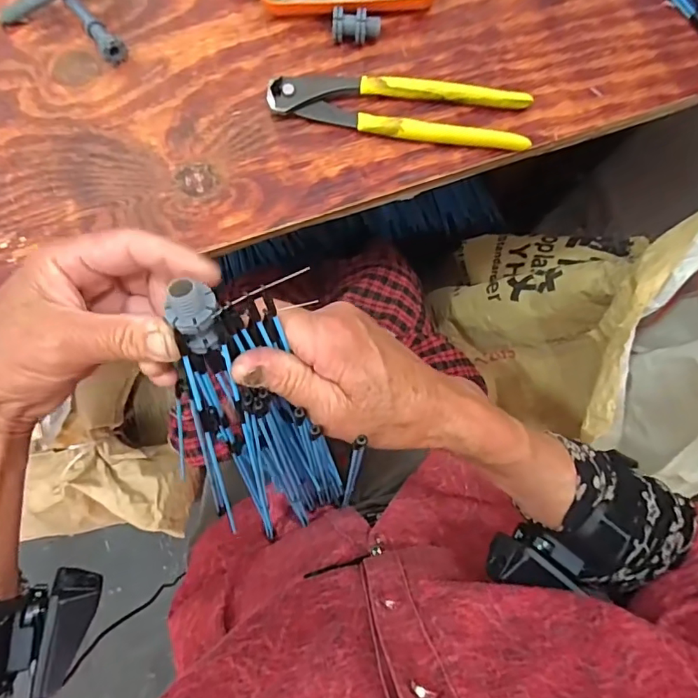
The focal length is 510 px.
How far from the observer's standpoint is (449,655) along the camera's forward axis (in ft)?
0.786

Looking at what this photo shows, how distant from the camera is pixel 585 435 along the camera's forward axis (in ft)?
1.627

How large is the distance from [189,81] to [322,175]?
13.7 centimetres

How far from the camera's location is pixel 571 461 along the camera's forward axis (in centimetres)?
30.4

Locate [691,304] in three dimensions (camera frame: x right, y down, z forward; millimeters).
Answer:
(459, -60, 676)

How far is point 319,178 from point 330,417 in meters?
0.218

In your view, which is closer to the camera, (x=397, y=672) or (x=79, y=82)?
(x=397, y=672)

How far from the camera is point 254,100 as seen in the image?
409mm

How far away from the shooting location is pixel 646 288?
0.478 metres

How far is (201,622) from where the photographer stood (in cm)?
45.0

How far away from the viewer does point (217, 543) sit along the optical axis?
0.513m

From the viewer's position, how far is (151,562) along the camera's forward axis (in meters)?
1.122

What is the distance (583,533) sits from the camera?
1.015 feet

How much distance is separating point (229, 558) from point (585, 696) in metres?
0.370

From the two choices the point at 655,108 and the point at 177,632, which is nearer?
the point at 655,108

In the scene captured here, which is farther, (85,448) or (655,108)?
(85,448)

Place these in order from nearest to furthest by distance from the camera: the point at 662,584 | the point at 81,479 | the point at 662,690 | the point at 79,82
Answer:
the point at 662,690
the point at 662,584
the point at 79,82
the point at 81,479

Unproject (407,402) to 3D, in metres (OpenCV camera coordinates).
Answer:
(0.030, 0.028, 0.263)

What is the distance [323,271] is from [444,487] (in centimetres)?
33.0

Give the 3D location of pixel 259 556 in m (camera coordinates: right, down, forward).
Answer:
(-0.086, 0.199, 0.485)

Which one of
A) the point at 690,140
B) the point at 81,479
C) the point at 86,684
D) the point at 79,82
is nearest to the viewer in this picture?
the point at 79,82

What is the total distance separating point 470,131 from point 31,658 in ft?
1.511
